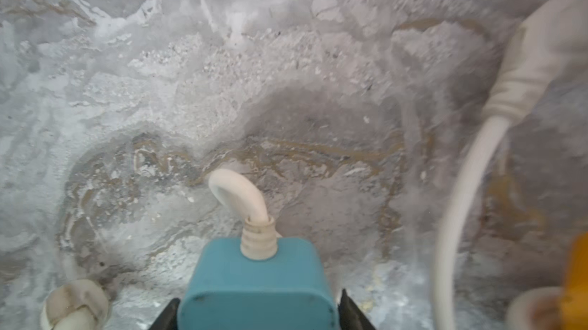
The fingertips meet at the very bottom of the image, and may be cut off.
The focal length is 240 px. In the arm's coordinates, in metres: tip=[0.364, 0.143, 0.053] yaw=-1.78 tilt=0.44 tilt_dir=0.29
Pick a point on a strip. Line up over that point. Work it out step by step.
Strip: at (256, 290)
Where the gripper would land: (263, 312)
Gap right in the image ≈ 0.003 m
Gap up in the image ≈ 0.022 m
Image right, in the arm's axes = (cos(yaw), sin(yaw)) = (cos(-1.78), sin(-1.78)) = (-0.208, -0.978)
Image up, in the arm's axes = (-sin(yaw), cos(yaw)) = (0.978, -0.208)
Move = gap right * image right + gap up * image up = 0.003 * (-0.208, -0.978) + 0.022 * (0.978, -0.208) = (0.021, -0.008) m
Goal = tip + move = (0.364, 0.143) + (0.021, -0.008) = (0.385, 0.135) m
Length of the move = sqrt(0.021^2 + (-0.008)^2) = 0.022 m
Lined up before moving (within 0.02 m)? 0.022 >= 0.02, so no
